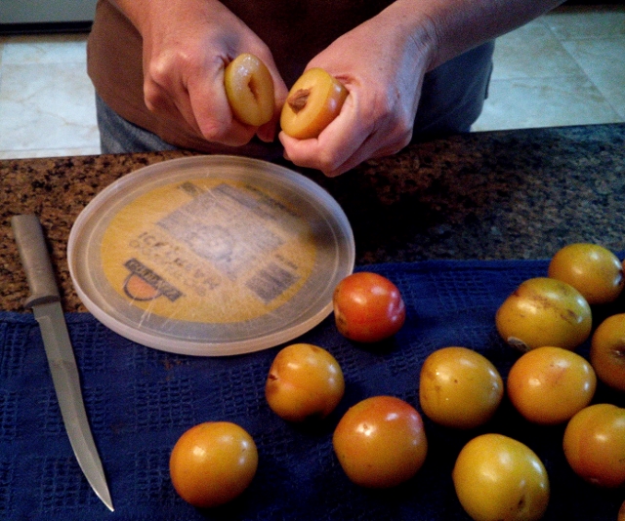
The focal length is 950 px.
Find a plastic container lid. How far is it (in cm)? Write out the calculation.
Location: (210, 255)
Endpoints: (69, 260), (354, 251)
Size in pixels = √((354 - 69)² + (260 - 251)²) = 285 px
Real size ≈ 21.9 cm
Depth = focal length × real size / size in pixels = 950 × 21.9 / 285 = 73.0 cm
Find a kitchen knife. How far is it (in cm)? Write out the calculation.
Location: (58, 349)
Endpoints: (22, 215), (110, 510)
Size in pixels = √((110 - 22)² + (510 - 215)²) = 308 px
Real size ≈ 21.4 cm
Depth = focal length × real size / size in pixels = 950 × 21.4 / 308 = 66.0 cm
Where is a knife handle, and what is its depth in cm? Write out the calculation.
Location: (35, 260)
Endpoints: (23, 215), (45, 302)
Size in pixels = √((45 - 23)² + (302 - 215)²) = 90 px
Real size ≈ 6.6 cm
Depth = focal length × real size / size in pixels = 950 × 6.6 / 90 = 69.7 cm
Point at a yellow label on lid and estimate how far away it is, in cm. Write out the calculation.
Location: (208, 251)
Endpoints: (101, 253), (315, 251)
Size in pixels = √((315 - 101)² + (253 - 251)²) = 214 px
Real size ≈ 16.5 cm
Depth = focal length × real size / size in pixels = 950 × 16.5 / 214 = 73.2 cm
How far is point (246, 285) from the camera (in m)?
0.71
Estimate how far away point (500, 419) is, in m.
0.64
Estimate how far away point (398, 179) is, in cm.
79.4
